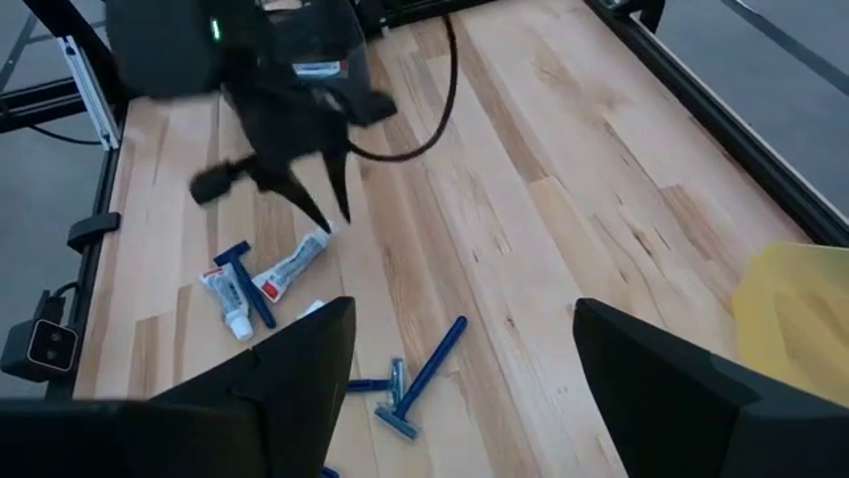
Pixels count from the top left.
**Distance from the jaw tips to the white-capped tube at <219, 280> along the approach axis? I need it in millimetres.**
Approximately 311 mm

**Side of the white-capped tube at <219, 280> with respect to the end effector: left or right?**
Left

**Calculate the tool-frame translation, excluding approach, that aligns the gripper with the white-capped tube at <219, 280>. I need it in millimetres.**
Left: 227 mm, down: 142 mm

